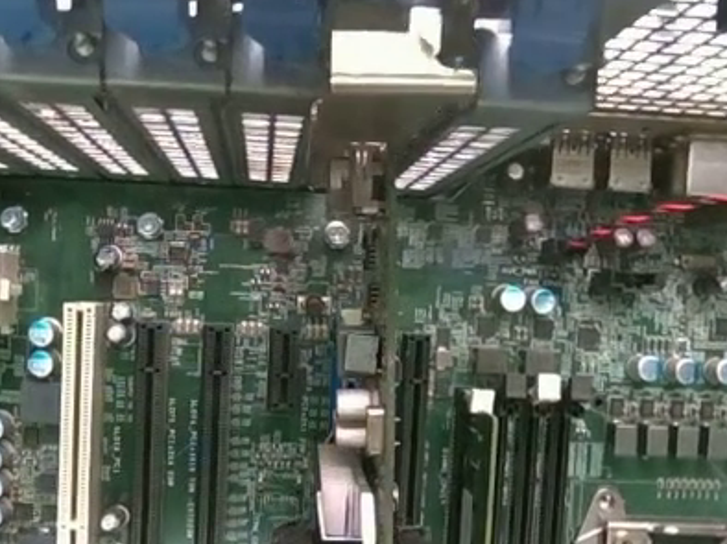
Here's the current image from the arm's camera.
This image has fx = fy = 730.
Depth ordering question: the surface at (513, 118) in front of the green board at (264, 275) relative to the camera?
Yes.

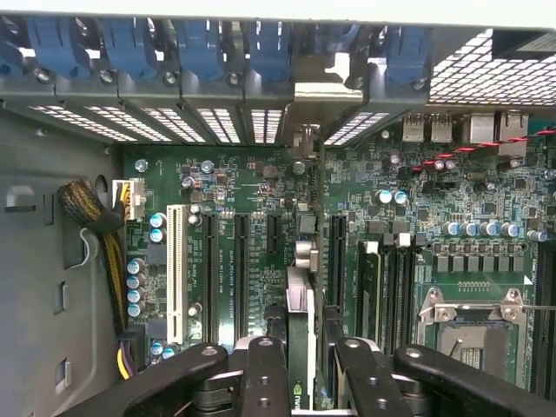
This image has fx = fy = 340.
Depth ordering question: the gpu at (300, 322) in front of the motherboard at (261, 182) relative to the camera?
Yes.

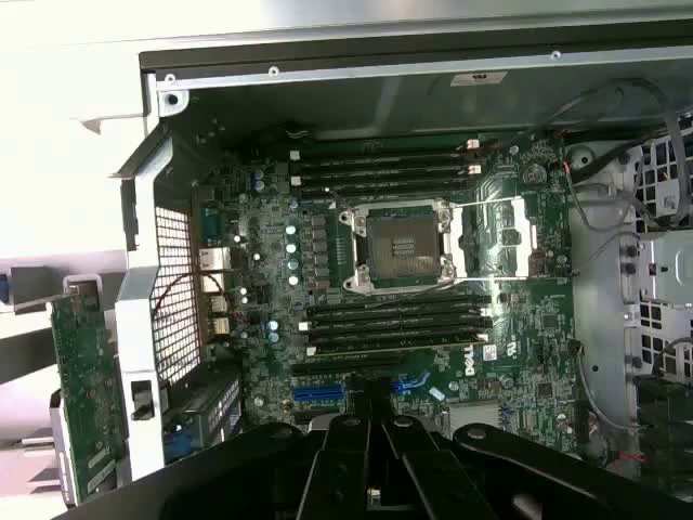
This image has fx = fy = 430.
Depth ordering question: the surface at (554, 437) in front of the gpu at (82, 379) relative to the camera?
No.

